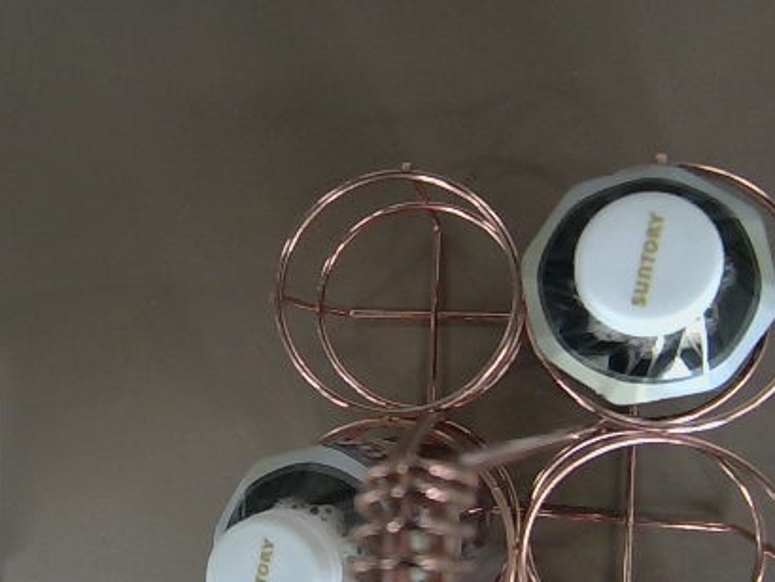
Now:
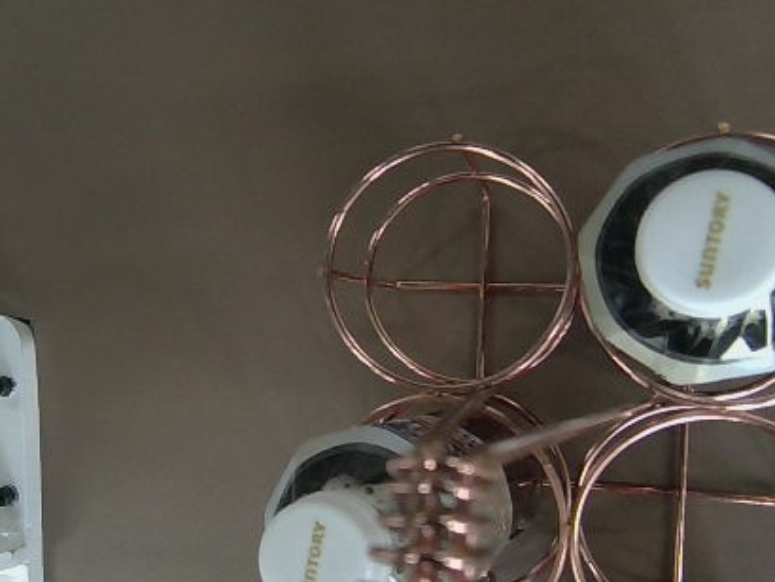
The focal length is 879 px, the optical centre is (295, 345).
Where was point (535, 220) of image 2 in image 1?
[486, 250]
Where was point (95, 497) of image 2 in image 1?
[47, 512]
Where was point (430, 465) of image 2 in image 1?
moved
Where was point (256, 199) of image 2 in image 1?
[213, 217]
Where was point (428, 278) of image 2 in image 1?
[381, 300]
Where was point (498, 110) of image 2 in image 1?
[453, 135]
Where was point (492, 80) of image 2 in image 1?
[448, 105]
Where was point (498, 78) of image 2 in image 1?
[453, 103]
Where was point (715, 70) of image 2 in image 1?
[665, 102]
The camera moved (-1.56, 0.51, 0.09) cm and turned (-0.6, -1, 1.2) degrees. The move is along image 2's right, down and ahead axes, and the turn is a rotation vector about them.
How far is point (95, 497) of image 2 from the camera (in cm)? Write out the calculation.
In image 1: (47, 512)
Lens distortion: small
Corrected for the turn = (47, 512) rotated by (0.6, 1, -1.2) degrees = (67, 507)
Parallax in x = 67 - 95 = -28 px
Pixels from centre = 67 - 295 = -228 px
Depth = (focal length × move right - pixels from centre × move ahead) / parallax = (879 × (-1.56) - (-228) × 0.09) / (-28) = (-1371.24 - (-20.52)) / (-28) = -1350.72 / (-28) = 48.2 cm
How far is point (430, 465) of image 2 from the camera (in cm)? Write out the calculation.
In image 1: it moved, so can't triangulate
Estimated depth ≈ 26.9 cm
